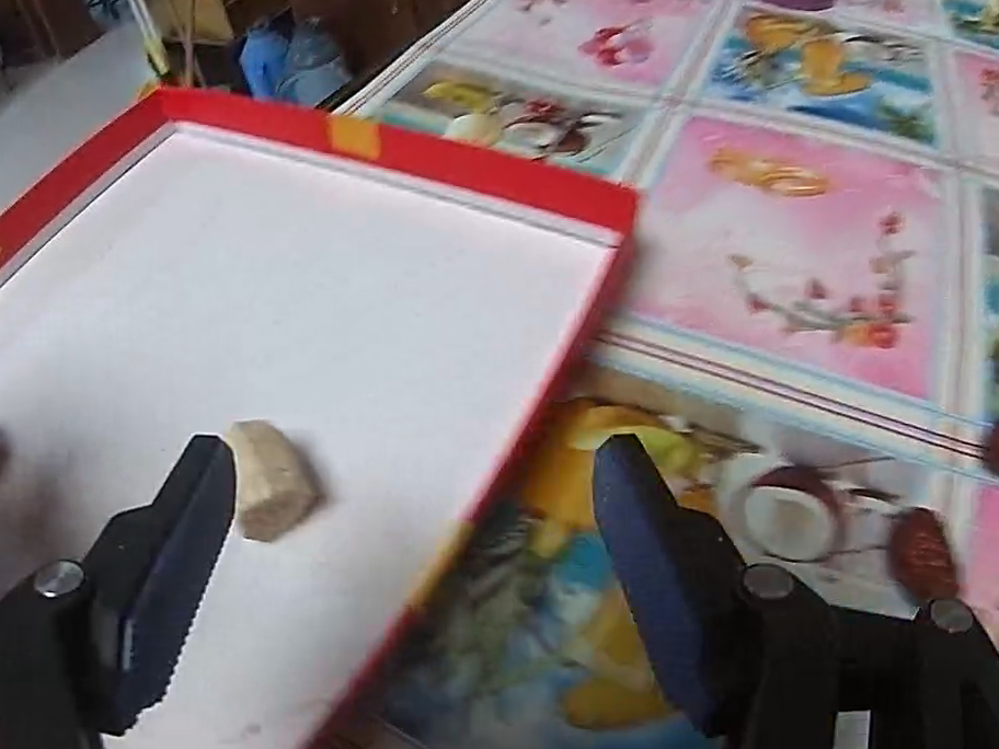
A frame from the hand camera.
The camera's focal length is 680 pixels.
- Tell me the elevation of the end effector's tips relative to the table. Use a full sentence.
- To bring its tips level with the table, the hand must descend 6.1 cm.
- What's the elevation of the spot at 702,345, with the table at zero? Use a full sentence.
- Relative to the table, the height of the spot at 702,345 is 0.0 cm.
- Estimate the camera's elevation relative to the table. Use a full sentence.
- The camera is 17.5 cm above the table.
